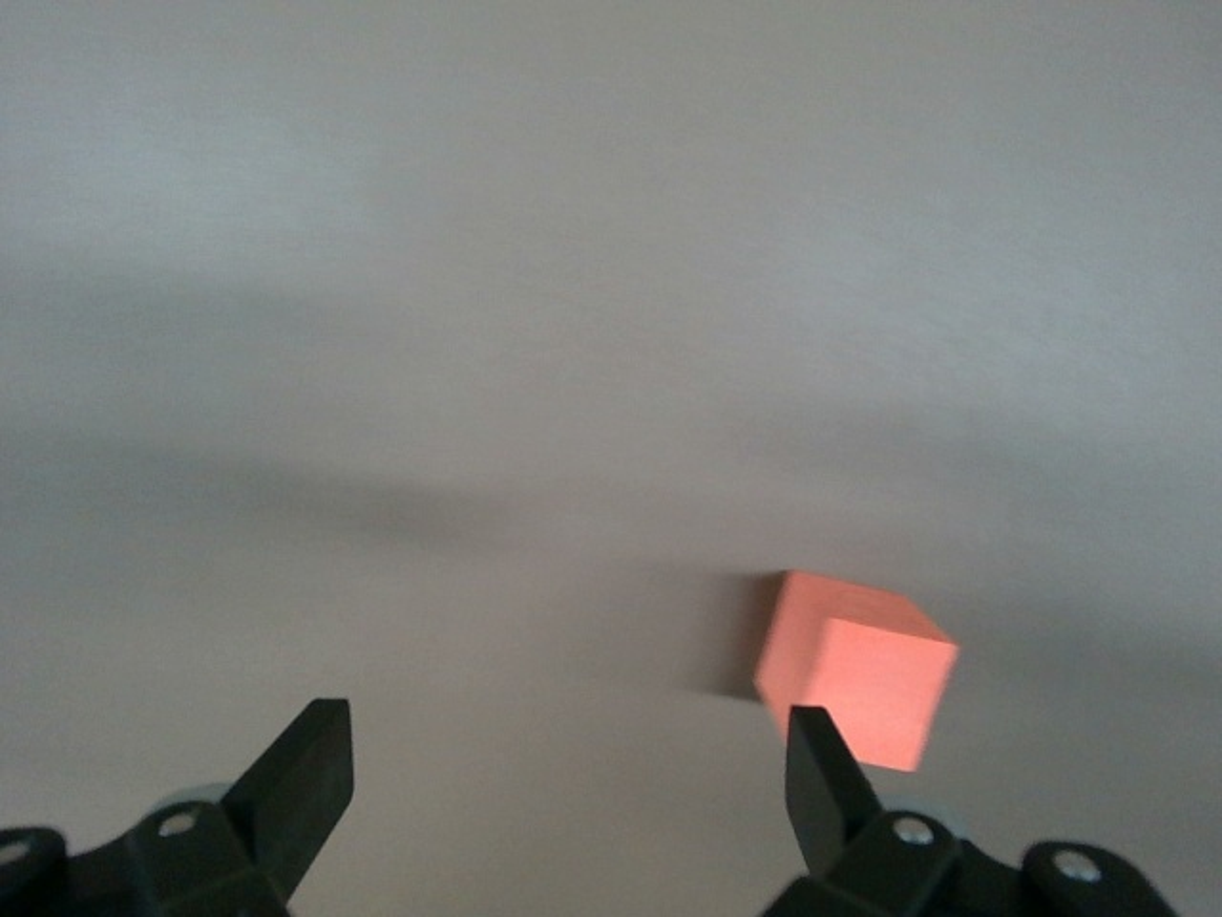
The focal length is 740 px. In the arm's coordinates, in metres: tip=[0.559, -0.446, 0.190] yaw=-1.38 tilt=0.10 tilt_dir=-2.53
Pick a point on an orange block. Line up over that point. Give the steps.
Orange block: at (854, 650)
Where the gripper would land: (579, 526)
Offset right in the image: about 0.114 m
Offset up in the image: about -0.041 m
Image right, in the arm's axes = (cos(yaw), sin(yaw)) = (cos(-1.38), sin(-1.38)) = (0.190, -0.982)
Image up, in the arm's axes = (-sin(yaw), cos(yaw)) = (0.982, 0.190)
Move = offset right * image right + offset up * image up = 0.114 * (0.190, -0.982) + (-0.041) * (0.982, 0.190) = (-0.019, -0.120) m
Goal = tip + move = (0.559, -0.446) + (-0.019, -0.120) = (0.540, -0.566) m
Length of the move = sqrt((-0.019)^2 + (-0.120)^2) = 0.121 m
Lined up to begin with (within 0.02 m)? 0.121 >= 0.02, so no
